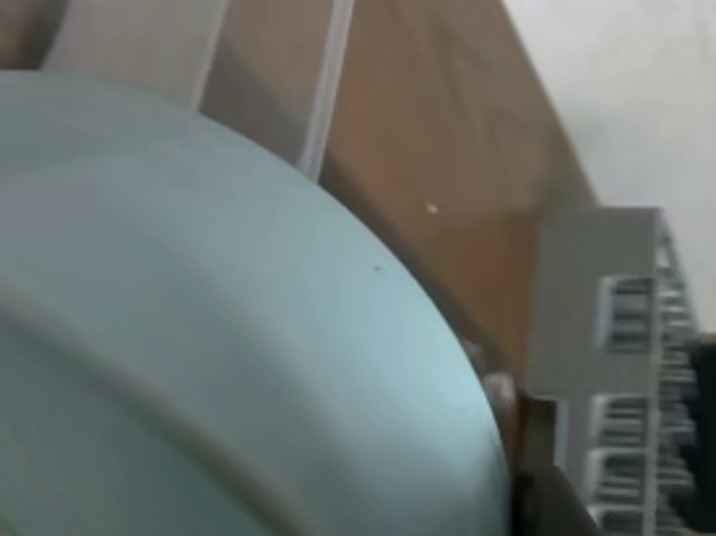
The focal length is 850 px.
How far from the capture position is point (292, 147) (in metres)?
0.199

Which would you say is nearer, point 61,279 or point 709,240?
point 61,279

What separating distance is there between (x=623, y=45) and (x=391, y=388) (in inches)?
24.86

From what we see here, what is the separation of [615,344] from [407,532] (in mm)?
594

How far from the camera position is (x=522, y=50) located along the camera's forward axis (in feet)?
2.181

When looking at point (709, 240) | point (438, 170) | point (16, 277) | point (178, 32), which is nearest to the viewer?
point (16, 277)

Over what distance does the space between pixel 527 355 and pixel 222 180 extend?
23.41 inches

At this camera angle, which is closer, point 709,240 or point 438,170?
point 438,170

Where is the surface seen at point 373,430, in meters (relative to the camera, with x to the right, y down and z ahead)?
(0.002, 0.014, 0.074)

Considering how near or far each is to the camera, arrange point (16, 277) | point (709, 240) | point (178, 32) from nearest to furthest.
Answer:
point (16, 277) → point (178, 32) → point (709, 240)

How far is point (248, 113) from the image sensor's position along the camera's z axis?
0.682ft

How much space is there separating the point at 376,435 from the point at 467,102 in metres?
0.505

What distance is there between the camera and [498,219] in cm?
60.6

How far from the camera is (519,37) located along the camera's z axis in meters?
0.658

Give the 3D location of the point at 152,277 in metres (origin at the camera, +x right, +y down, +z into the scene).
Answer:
(-0.015, 0.001, 0.068)

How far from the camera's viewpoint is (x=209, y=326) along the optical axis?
6.8 centimetres

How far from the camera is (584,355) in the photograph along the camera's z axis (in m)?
0.636

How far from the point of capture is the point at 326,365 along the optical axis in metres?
0.074

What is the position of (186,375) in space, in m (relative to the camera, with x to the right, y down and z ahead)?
(-0.012, 0.007, 0.063)

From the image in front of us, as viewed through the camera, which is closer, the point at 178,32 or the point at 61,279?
the point at 61,279

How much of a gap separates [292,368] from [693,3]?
60.9 centimetres

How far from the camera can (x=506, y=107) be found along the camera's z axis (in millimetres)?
629

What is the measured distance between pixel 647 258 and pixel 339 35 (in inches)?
19.96
